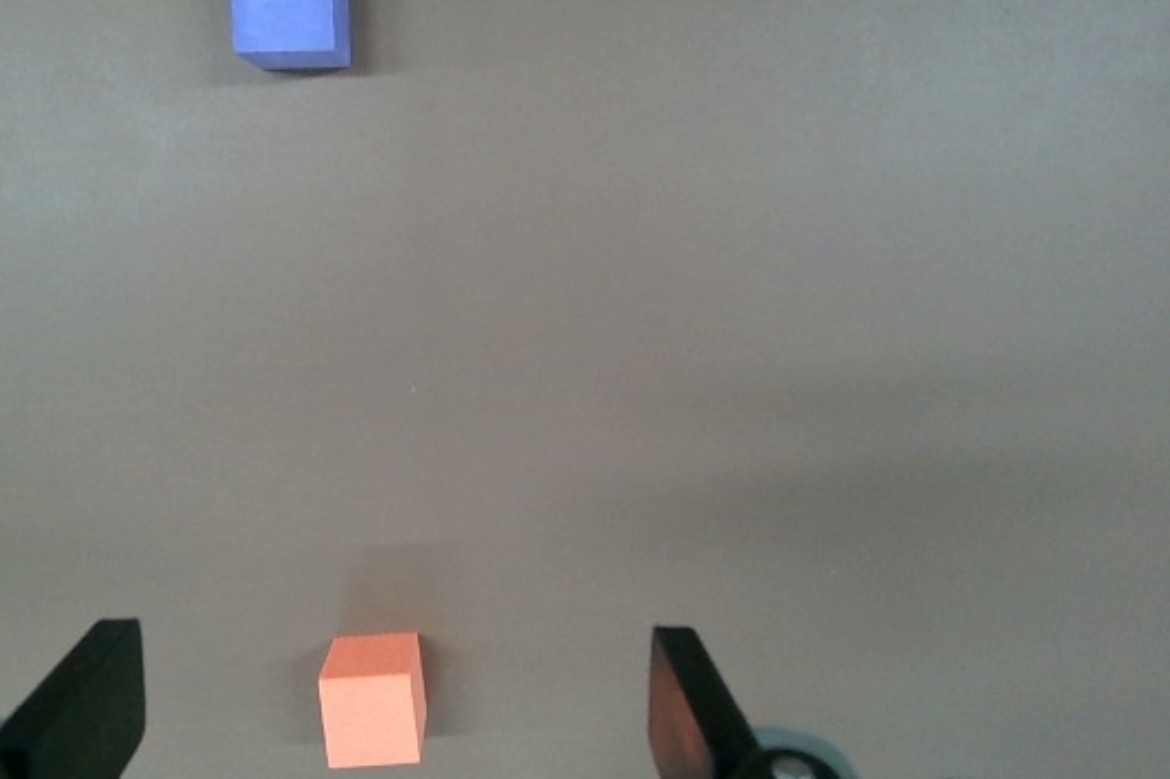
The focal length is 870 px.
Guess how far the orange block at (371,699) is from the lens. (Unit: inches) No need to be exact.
I'd say 22 inches.
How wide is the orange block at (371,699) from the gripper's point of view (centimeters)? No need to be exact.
Looks like 7 centimeters.
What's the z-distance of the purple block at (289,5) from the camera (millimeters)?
Its depth is about 494 millimeters.
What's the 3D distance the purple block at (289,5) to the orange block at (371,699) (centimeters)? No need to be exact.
The distance is about 43 centimeters.
